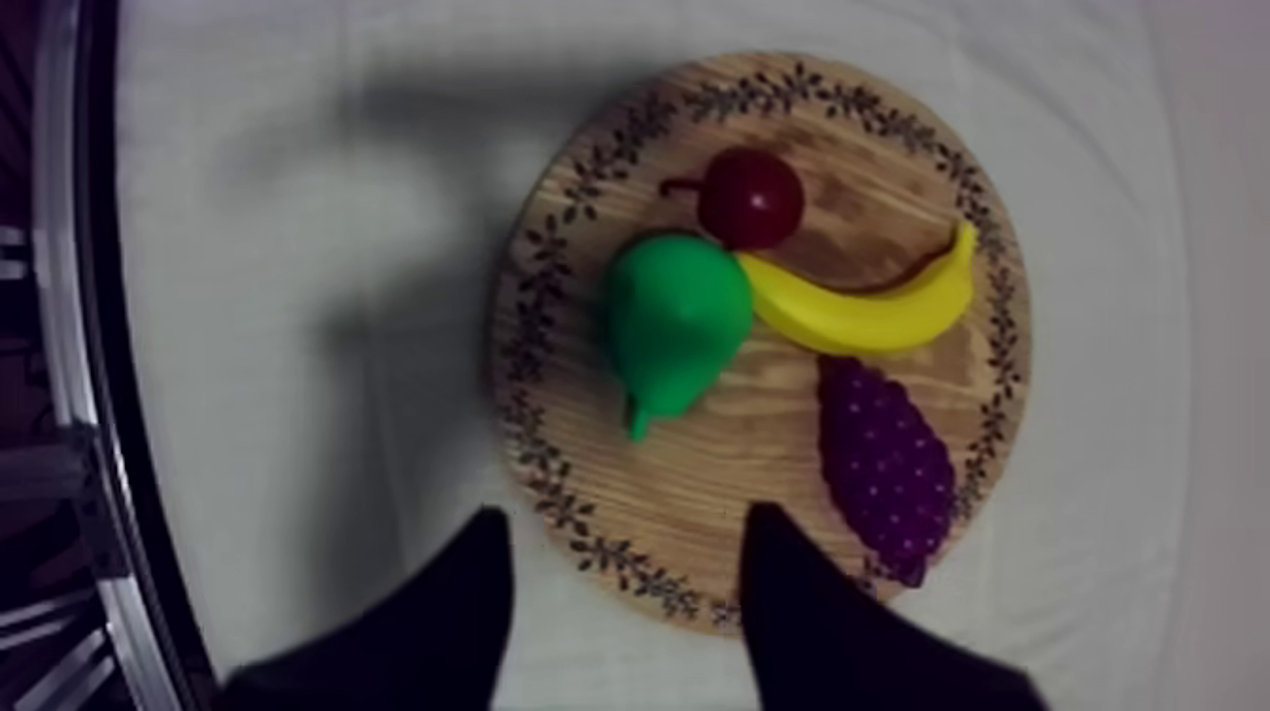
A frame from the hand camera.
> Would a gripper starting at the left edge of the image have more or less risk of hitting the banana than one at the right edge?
Less
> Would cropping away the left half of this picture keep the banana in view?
Yes
